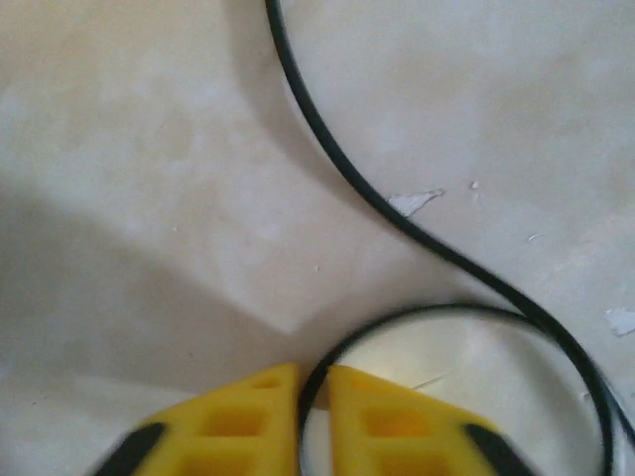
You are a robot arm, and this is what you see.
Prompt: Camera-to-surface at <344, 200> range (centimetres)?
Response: ~8.8 centimeters

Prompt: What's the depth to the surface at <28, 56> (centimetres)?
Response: ~9.0 centimeters

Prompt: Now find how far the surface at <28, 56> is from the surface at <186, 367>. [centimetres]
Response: ~8.3 centimeters

